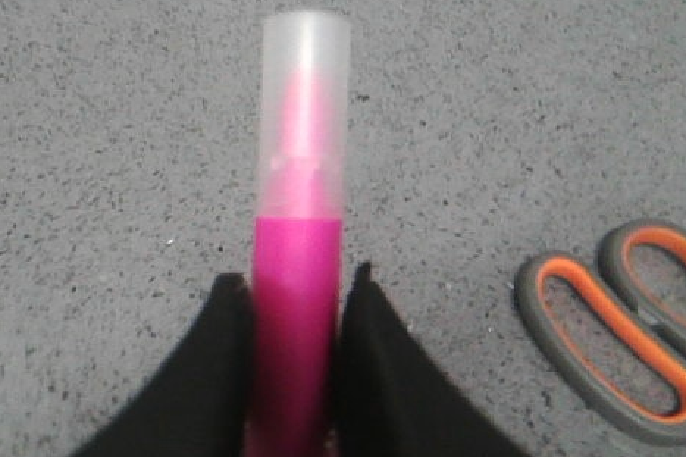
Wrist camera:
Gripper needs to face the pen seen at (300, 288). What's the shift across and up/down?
0.0 centimeters right; 1.3 centimeters up
